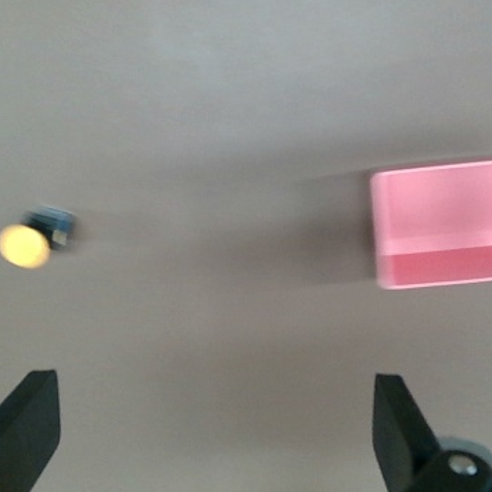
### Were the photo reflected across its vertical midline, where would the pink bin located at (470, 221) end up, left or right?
left

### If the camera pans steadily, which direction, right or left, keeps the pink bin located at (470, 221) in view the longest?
right

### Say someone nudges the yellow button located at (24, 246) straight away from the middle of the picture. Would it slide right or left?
left

